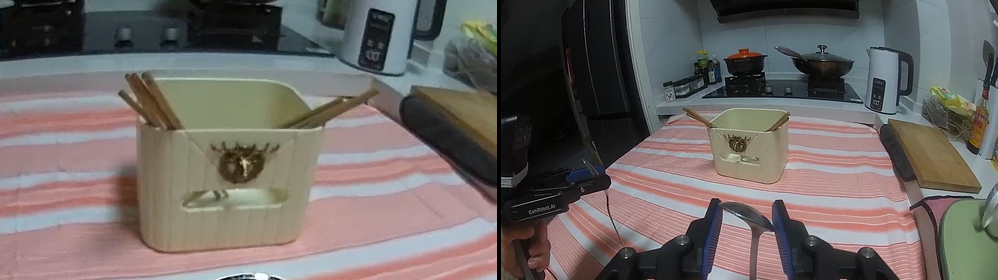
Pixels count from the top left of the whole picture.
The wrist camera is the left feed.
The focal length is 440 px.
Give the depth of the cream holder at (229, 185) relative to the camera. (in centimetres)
37.8 cm, roughly.
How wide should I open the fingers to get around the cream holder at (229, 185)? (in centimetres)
It measures about 15.8 cm.
